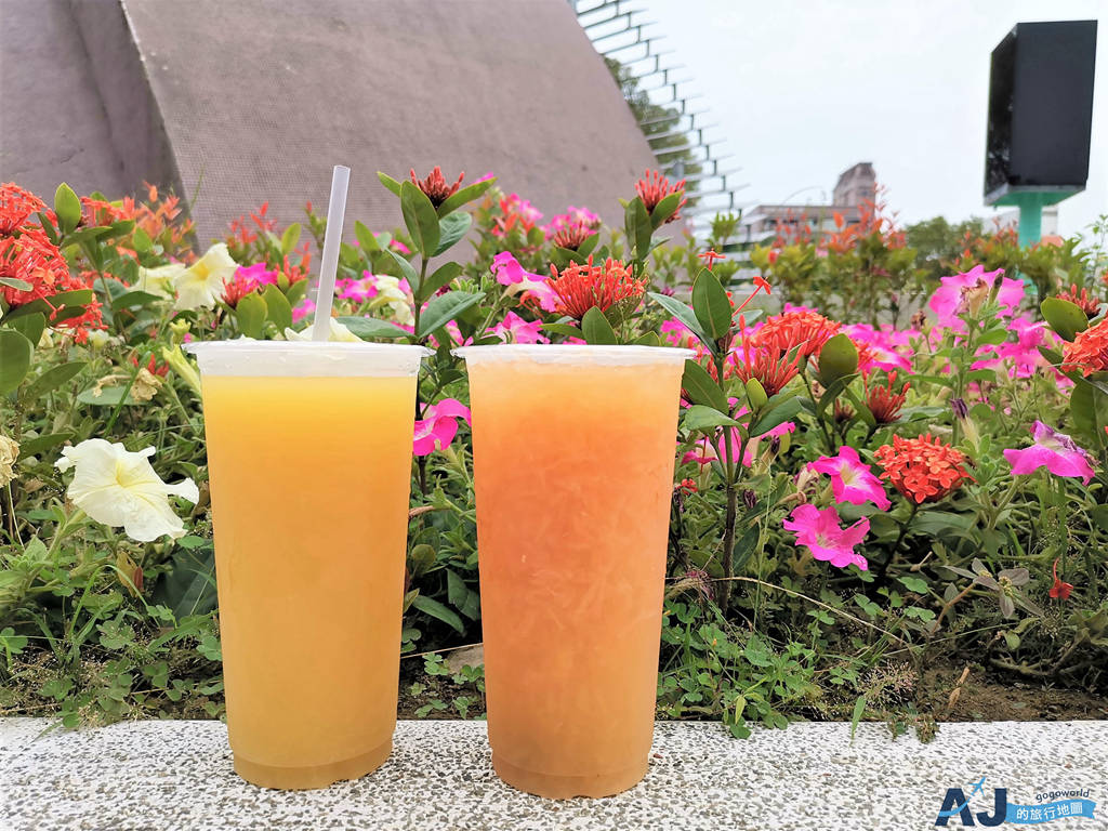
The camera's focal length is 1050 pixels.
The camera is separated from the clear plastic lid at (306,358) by 411 millimeters.
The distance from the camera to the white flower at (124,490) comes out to 488 millimeters.
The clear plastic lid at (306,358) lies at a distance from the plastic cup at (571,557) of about 132 millimeters.
